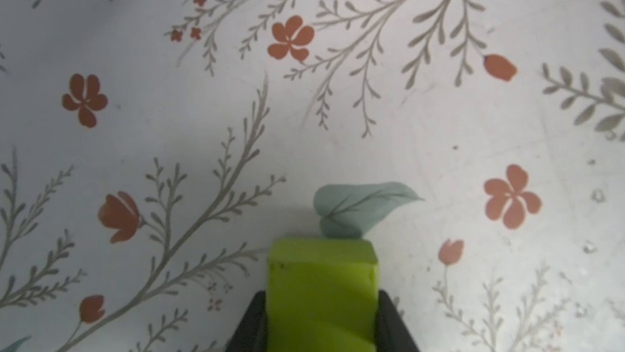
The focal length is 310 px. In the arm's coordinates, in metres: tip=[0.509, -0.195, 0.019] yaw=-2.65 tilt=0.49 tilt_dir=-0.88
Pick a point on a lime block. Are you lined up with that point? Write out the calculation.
Lime block: pixel (323, 338)
Where the gripper would land: (317, 306)
Offset right in the picture ~ 0.003 m
Offset up in the picture ~ -0.001 m
Picture right, in the arm's axes = (cos(yaw), sin(yaw)) = (cos(-2.65), sin(-2.65)) = (-0.882, -0.472)
Picture up, in the arm's axes = (-sin(yaw), cos(yaw)) = (0.472, -0.882)
Move = offset right * picture right + offset up * picture up = 0.003 * (-0.882, -0.472) + (-0.001) * (0.472, -0.882) = (-0.003, -0.001) m
Target = tip + move = (0.509, -0.195) + (-0.003, -0.001) = (0.506, -0.196) m
Distance to move = sqrt((-0.003)**2 + (-0.001)**2) = 0.003 m
Lined up (within 0.02 m)? 0.003 < 0.02, so yes
